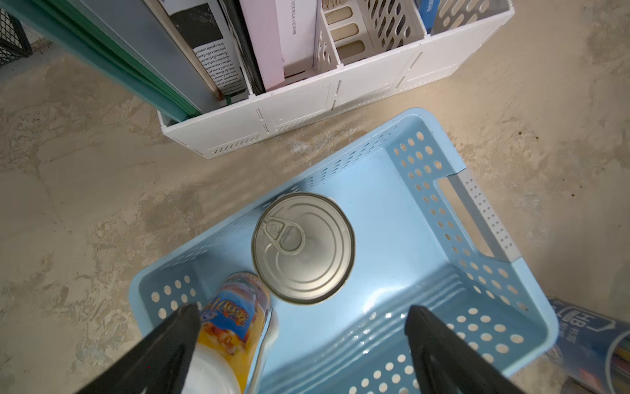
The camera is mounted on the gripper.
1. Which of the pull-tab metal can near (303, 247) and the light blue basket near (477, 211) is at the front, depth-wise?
the pull-tab metal can
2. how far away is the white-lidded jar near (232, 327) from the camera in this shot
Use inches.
~6.1 in
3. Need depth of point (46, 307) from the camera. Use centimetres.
~25.7 cm
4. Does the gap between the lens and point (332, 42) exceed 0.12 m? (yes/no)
yes
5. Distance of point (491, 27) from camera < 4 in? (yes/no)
no
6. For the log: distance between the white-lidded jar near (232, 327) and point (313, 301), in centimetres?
~6.0 cm
